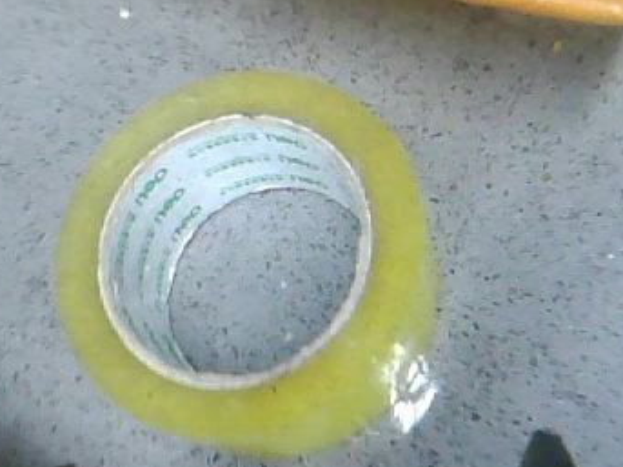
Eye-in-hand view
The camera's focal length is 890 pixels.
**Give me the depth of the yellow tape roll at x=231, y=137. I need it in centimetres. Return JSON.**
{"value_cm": 27.2}

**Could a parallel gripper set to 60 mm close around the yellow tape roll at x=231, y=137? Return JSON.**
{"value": false}

